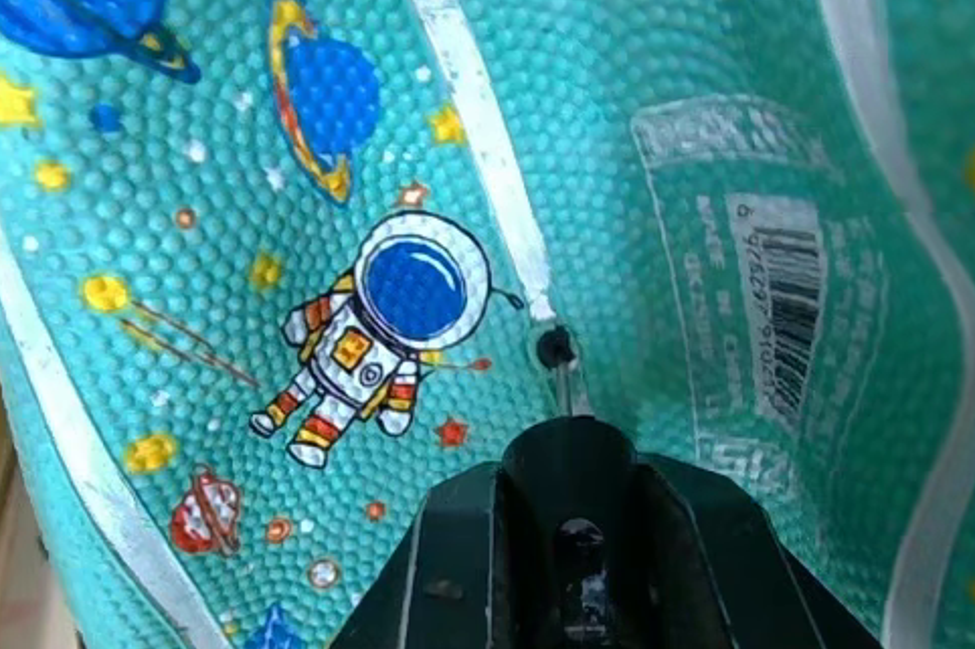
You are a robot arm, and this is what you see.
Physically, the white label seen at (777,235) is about three centimetres in length.
